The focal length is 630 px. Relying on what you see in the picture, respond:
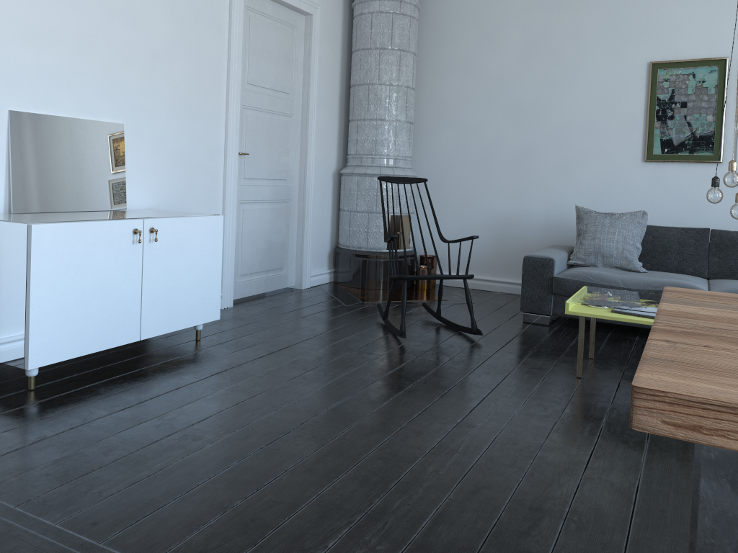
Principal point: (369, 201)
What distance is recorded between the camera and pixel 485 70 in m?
5.81

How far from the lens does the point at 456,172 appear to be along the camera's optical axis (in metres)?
5.95

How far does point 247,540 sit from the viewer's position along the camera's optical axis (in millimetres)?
1699

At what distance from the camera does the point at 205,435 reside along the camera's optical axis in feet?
7.73

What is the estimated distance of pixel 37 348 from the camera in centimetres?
268

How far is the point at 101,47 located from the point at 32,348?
5.67 ft

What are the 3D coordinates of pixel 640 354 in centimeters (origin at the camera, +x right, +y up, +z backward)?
(162, -92, -379)

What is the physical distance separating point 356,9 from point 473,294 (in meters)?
2.77

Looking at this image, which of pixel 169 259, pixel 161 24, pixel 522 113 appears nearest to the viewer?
pixel 169 259

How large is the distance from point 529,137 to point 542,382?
2.92 metres

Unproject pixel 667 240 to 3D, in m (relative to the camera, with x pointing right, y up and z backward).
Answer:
(2.24, -0.29, -4.76)

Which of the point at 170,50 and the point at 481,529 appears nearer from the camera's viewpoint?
the point at 481,529

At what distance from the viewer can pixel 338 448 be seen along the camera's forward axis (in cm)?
229

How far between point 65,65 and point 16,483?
2.18 metres

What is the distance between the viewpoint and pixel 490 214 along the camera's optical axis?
19.0 ft

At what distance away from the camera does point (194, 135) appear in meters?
4.24

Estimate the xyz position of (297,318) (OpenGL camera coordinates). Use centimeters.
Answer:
(-49, -81, -435)

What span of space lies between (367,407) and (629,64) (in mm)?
3887

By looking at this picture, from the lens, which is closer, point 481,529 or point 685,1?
point 481,529

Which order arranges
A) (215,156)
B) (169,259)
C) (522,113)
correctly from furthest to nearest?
(522,113) > (215,156) > (169,259)

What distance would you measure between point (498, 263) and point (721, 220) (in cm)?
182

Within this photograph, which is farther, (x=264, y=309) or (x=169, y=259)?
(x=264, y=309)

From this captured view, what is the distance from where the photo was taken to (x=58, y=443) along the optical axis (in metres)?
2.24
